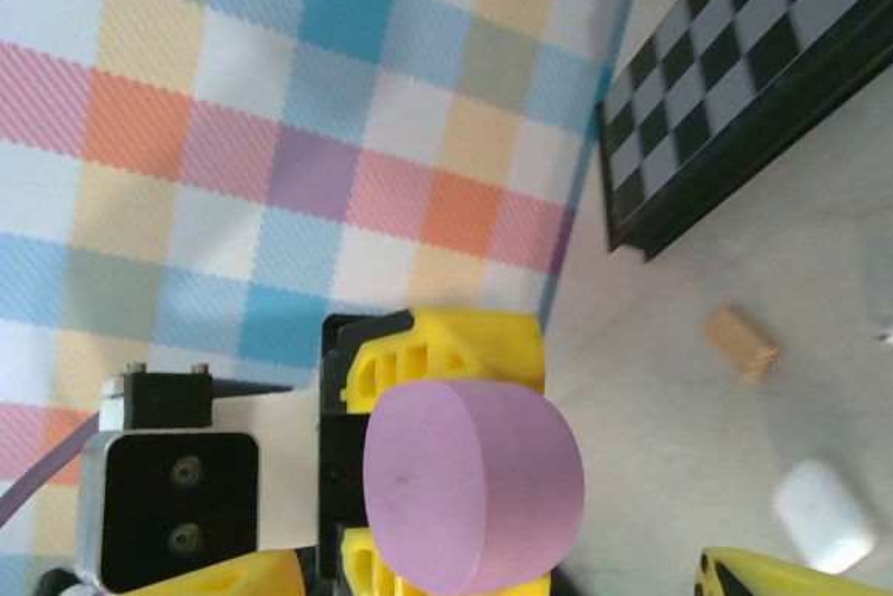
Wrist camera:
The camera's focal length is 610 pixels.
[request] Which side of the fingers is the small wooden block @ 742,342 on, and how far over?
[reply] 17.3 cm right
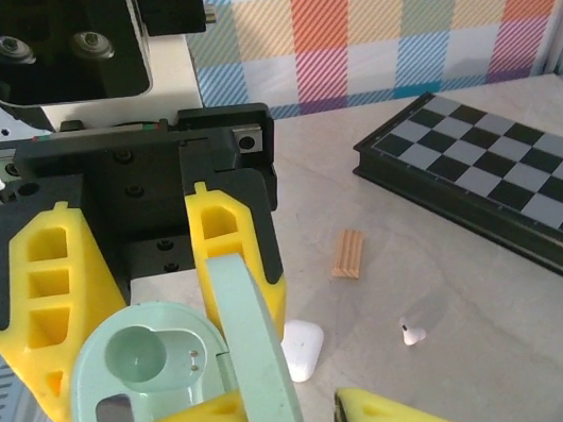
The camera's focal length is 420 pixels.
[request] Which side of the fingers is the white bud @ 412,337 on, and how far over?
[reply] 10.9 cm right
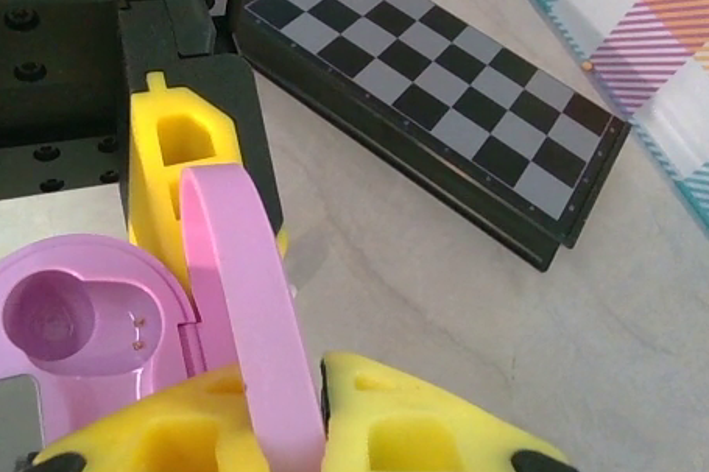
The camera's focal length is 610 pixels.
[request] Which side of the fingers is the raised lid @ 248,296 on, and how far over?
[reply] 0.6 cm left
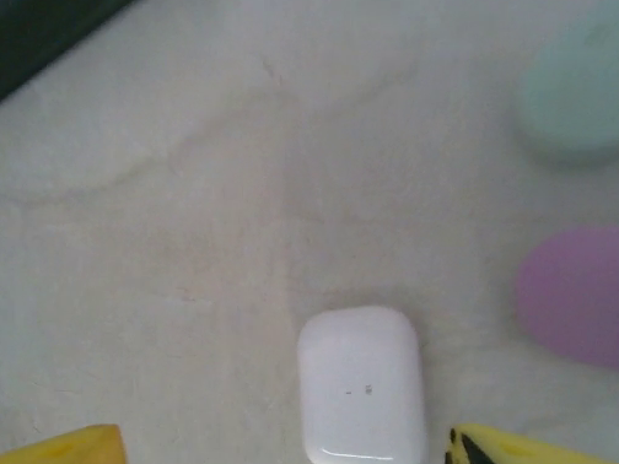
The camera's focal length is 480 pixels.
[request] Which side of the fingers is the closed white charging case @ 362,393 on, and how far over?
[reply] 2.8 cm right
